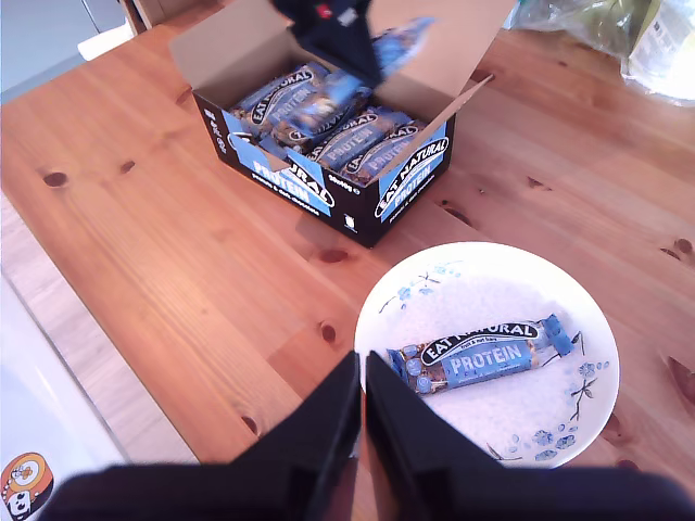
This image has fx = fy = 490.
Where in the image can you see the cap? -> not in this picture
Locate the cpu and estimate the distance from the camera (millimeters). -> can't see any cpu
Do you see a plate anywhere? -> yes
